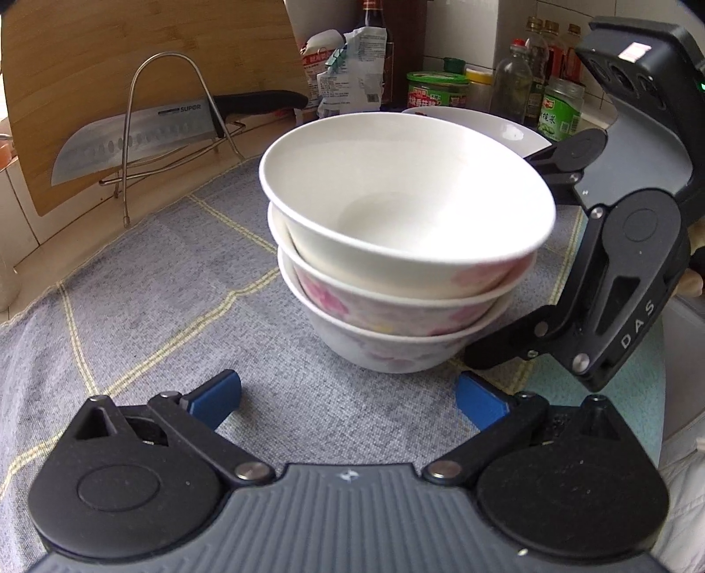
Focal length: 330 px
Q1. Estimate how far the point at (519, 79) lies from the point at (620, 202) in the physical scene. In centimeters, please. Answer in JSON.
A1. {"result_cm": 48.1}

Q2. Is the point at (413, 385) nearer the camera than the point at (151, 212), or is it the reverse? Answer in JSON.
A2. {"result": "point at (413, 385)"}

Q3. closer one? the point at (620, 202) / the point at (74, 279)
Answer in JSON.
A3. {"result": "point at (620, 202)"}

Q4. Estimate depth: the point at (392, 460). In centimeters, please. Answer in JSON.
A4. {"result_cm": 12.0}

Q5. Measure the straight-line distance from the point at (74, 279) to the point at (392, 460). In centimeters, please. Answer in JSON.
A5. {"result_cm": 26.8}

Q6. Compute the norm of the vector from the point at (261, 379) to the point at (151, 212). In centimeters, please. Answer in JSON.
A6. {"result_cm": 22.4}

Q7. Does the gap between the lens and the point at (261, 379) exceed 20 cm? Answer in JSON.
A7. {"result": false}

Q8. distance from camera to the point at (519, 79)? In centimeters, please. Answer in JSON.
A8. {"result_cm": 41.6}

